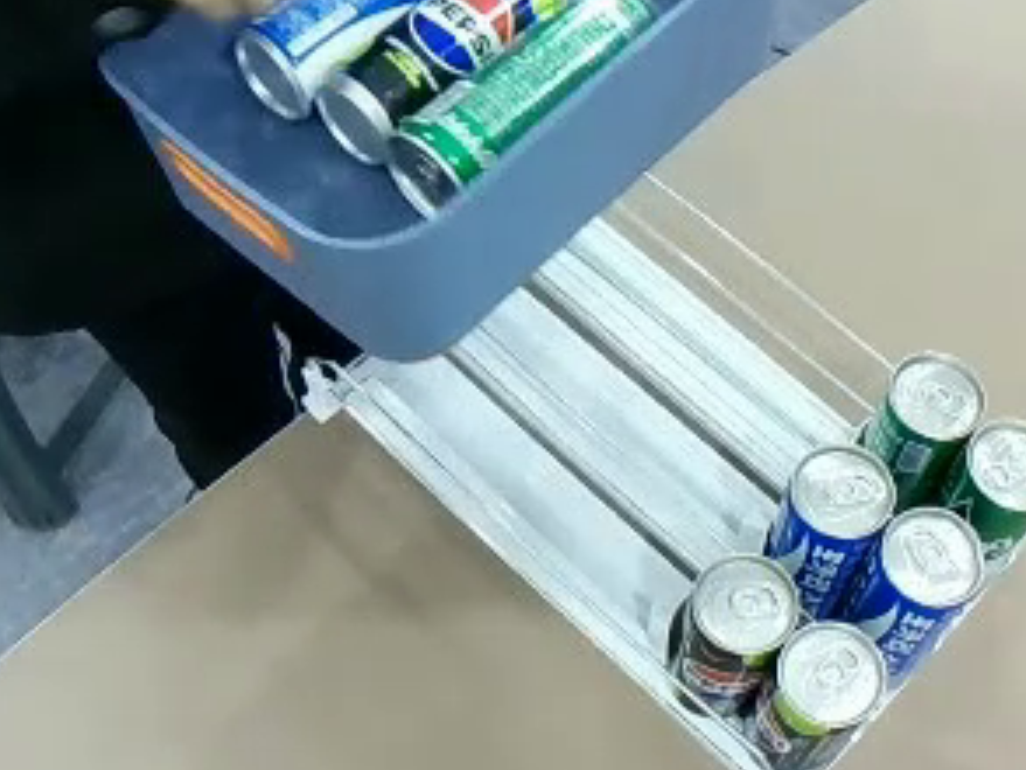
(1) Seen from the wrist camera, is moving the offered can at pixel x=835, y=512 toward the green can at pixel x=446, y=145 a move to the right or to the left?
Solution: Left
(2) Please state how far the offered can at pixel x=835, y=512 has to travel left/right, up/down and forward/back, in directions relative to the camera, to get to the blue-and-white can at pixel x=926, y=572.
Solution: 4cm right, then 3cm down, then 1cm back
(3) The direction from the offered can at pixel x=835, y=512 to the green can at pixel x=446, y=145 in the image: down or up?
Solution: Up
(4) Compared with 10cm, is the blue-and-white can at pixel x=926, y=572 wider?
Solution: Nope
